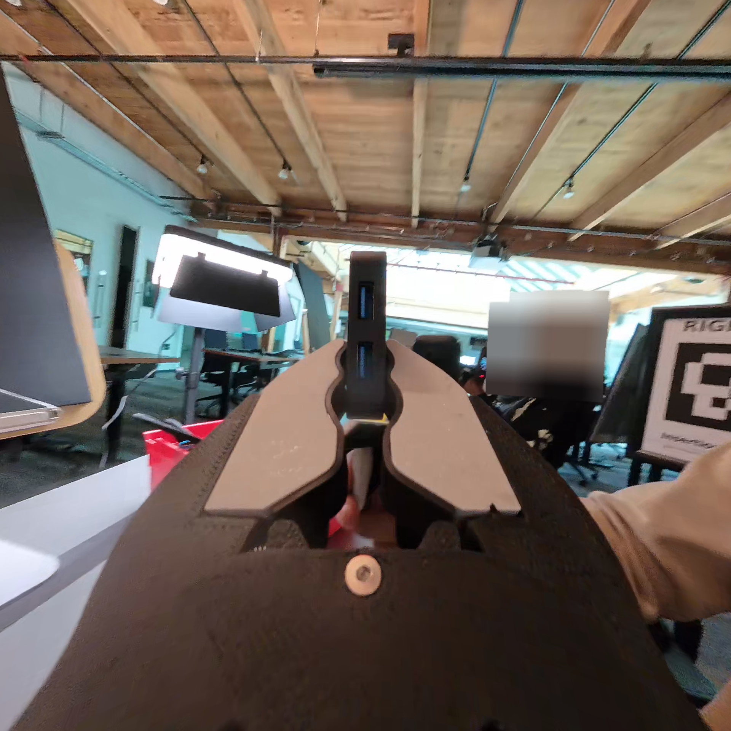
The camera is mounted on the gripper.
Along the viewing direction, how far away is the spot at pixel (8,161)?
~34.6 cm.
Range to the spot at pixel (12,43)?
~281.4 cm.
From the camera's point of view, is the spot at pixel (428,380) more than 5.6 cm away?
Yep.
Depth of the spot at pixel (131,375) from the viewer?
~182.0 cm.
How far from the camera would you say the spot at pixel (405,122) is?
~330.0 cm.
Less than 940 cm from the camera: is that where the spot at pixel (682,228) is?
Yep.
